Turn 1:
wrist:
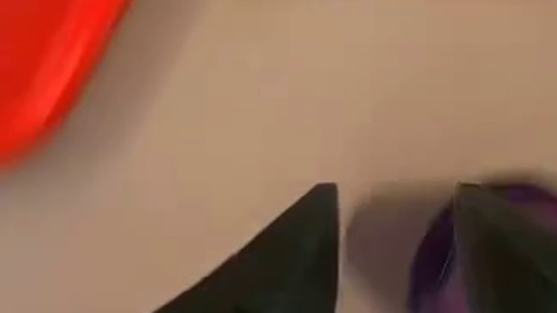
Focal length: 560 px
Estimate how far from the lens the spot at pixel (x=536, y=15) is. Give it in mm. Close to 333 millimeters.
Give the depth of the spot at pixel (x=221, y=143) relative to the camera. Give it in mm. The spot at pixel (x=221, y=143) sits about 301 millimeters away.
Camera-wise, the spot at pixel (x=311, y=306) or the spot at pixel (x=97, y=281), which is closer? the spot at pixel (x=311, y=306)
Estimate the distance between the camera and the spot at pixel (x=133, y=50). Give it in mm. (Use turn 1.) 290 millimeters.
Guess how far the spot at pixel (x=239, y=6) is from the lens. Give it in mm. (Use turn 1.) Looks like 298 millimeters.
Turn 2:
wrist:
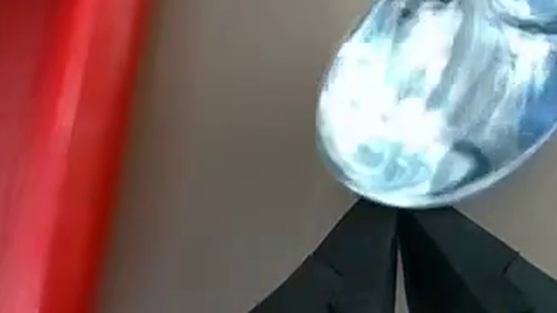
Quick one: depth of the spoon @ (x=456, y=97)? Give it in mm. 94 millimeters.
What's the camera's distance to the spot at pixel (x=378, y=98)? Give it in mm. Roughly 96 millimeters from the viewpoint.
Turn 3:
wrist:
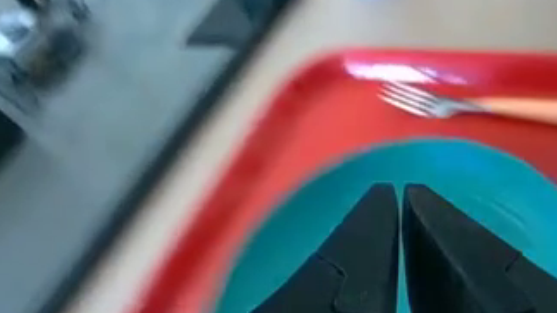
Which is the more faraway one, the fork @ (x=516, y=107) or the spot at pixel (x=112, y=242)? The spot at pixel (x=112, y=242) is further.
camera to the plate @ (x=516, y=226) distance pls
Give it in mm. 342 millimeters.
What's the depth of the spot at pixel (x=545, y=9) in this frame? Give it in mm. It's about 478 millimeters away.
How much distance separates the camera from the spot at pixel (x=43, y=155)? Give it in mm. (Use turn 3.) The depth is 2794 millimeters.
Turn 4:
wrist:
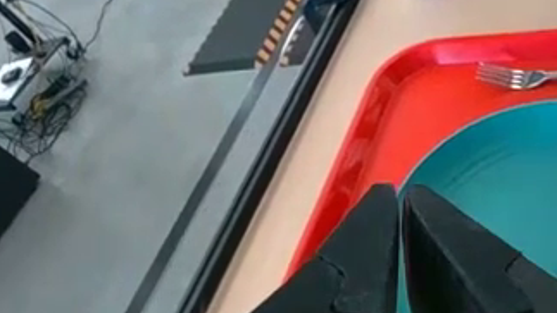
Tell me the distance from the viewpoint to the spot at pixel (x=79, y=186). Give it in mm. The depth is 2783 millimeters.
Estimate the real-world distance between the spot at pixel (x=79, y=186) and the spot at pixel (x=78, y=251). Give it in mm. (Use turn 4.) My estimate is 433 millimeters.
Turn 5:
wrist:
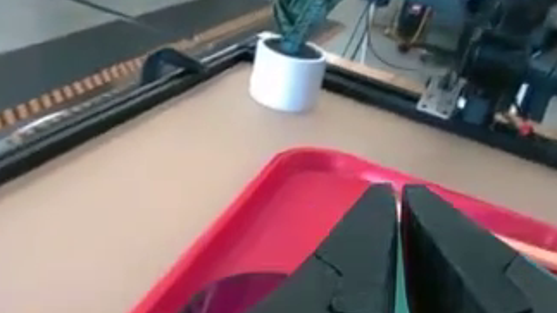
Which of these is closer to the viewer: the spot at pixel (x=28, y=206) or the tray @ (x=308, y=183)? The spot at pixel (x=28, y=206) is closest.
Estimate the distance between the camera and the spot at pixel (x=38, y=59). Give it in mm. 2859 millimeters.
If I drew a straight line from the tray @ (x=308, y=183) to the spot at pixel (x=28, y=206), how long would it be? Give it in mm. Straight line: 248 millimeters.
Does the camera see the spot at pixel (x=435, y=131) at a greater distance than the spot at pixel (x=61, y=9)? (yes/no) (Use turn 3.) No
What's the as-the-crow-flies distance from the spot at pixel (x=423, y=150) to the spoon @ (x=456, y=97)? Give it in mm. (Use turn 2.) Around 11 millimeters.
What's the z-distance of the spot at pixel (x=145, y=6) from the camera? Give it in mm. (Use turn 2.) The camera is 102 millimeters from the spot at pixel (x=145, y=6).
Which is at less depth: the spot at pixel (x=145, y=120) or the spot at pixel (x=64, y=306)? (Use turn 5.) The spot at pixel (x=64, y=306), by the look of it.
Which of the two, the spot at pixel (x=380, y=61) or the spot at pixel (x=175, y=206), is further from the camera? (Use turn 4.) Probably the spot at pixel (x=175, y=206).
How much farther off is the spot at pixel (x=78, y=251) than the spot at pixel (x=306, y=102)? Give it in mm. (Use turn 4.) Roughly 1765 millimeters.
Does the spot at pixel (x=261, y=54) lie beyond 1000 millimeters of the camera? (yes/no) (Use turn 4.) Yes
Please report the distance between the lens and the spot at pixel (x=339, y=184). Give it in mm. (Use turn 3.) Roughly 424 millimeters.
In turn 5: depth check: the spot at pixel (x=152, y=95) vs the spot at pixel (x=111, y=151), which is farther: The more distant is the spot at pixel (x=152, y=95).
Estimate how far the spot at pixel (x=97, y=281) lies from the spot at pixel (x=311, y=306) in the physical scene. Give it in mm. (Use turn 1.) About 243 millimeters.
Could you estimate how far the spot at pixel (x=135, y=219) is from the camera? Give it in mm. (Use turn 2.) About 110 millimeters.
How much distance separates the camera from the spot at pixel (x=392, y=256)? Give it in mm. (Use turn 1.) 325 millimeters, roughly.
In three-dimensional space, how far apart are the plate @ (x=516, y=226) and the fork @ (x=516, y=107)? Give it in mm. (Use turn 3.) 110 millimeters
